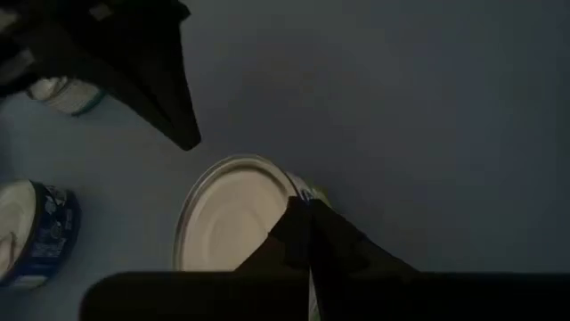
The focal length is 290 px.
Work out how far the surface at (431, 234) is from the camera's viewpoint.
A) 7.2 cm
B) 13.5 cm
B
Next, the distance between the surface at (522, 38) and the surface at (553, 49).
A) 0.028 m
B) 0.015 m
B
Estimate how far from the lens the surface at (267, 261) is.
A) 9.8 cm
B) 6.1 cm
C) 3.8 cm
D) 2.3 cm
B
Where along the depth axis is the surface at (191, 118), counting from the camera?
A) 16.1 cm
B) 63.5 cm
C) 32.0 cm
A
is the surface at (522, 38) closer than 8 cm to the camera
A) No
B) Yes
A
